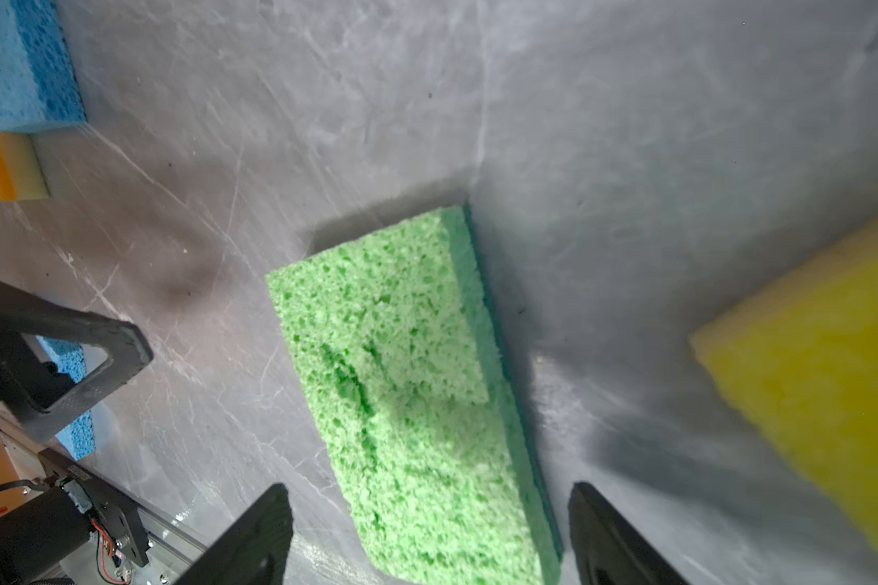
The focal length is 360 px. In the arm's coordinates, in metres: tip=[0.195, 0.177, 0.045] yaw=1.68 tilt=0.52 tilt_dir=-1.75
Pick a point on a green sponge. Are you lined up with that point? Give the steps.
Green sponge: pixel (379, 304)
Where the gripper would land: (448, 465)
Error right in the picture ≈ -0.023 m
Error up in the picture ≈ 0.044 m
Picture right, in the arm's axes = (cos(yaw), sin(yaw)) = (cos(1.68), sin(1.68)) = (-0.109, 0.994)
Picture up, in the arm's axes = (-sin(yaw), cos(yaw)) = (-0.994, -0.109)
Move = error right × picture right + error up × picture up = -0.023 × (-0.109, 0.994) + 0.044 × (-0.994, -0.109) = (-0.041, -0.028) m
New position = tip + move = (0.195, 0.177) + (-0.041, -0.028) = (0.154, 0.149) m
Distance to move = √((-0.041)² + (-0.028)²) = 0.050 m
Lined up (within 0.02 m)? 0.050 ≥ 0.02, so no
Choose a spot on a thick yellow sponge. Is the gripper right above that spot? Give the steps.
Thick yellow sponge: pixel (827, 357)
Where the gripper would land: (448, 465)
Error right in the picture ≈ 0.071 m
Error up in the picture ≈ 0.050 m
Picture right, in the arm's axes = (cos(yaw), sin(yaw)) = (cos(1.68), sin(1.68)) = (-0.109, 0.994)
Picture up, in the arm's axes = (-sin(yaw), cos(yaw)) = (-0.994, -0.109)
Move = error right × picture right + error up × picture up = 0.071 × (-0.109, 0.994) + 0.050 × (-0.994, -0.109) = (-0.057, 0.065) m
New position = tip + move = (0.195, 0.177) + (-0.057, 0.065) = (0.138, 0.242) m
Distance to move = √((-0.057)² + 0.065²) = 0.086 m
Lined up (within 0.02 m)? 0.086 ≥ 0.02, so no
